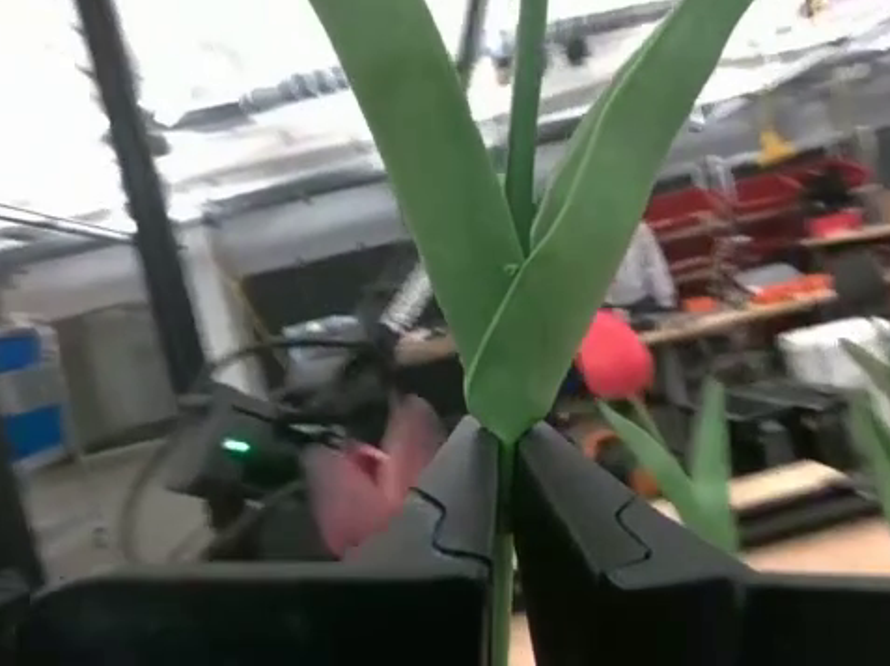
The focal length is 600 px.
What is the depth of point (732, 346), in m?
3.56
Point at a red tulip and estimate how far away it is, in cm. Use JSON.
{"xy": [616, 364], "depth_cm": 30.4}
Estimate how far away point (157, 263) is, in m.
0.61
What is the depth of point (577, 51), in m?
4.69
